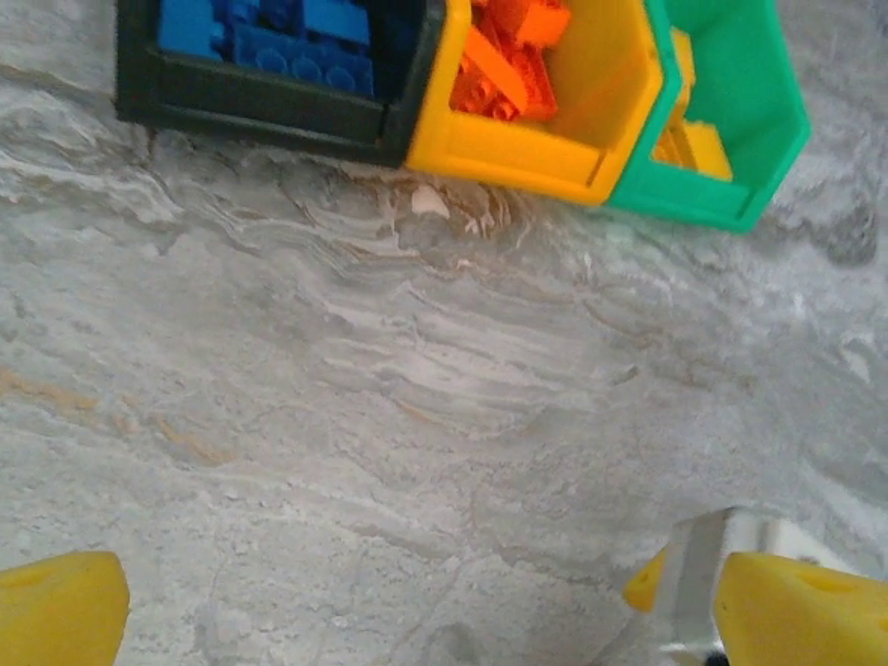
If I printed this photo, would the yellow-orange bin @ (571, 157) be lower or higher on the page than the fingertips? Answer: higher
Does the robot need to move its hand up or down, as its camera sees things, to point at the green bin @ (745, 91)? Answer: up
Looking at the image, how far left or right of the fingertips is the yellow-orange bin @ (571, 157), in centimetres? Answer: 7.7 cm right
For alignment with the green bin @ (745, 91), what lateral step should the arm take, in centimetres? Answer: 20.4 cm right
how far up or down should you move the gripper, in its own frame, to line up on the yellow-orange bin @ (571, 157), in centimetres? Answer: 3.6 cm up
